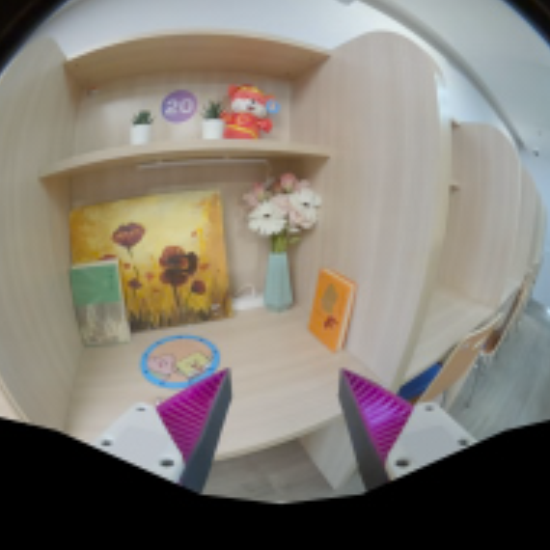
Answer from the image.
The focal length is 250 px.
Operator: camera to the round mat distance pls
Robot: Maybe 58.7 centimeters.
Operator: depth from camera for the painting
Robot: It's about 67.8 centimeters away.
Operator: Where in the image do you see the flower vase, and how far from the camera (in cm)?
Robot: x=279, y=279, 79.0 centimeters
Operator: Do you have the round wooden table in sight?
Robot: no
